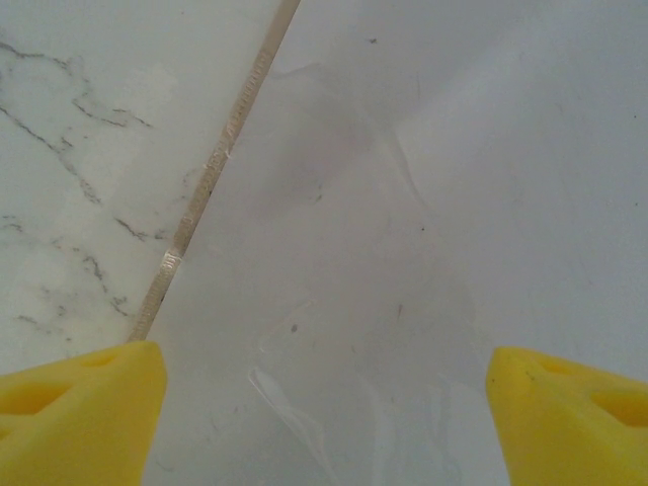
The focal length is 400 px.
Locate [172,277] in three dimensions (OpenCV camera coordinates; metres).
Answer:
(-0.042, 0.010, 0.112)

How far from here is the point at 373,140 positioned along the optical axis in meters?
0.14

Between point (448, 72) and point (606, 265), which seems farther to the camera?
point (606, 265)

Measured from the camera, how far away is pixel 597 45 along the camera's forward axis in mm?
173

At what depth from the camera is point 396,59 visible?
139mm

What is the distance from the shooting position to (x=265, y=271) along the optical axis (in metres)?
0.12

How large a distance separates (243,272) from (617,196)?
166 millimetres

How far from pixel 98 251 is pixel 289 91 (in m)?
0.07

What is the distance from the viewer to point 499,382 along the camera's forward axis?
0.294 feet

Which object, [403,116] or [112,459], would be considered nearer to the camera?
[112,459]

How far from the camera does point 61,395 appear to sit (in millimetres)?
70

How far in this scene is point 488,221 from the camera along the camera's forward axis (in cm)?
14.9

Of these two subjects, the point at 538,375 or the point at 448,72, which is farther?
the point at 448,72

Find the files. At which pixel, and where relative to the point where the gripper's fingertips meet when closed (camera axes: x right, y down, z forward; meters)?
[456,152], offset (0.048, -0.062, 0.051)

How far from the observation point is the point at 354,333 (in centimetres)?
13.0

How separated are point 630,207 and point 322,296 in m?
0.15

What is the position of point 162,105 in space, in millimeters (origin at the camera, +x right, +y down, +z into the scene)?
(-46, -39, 113)
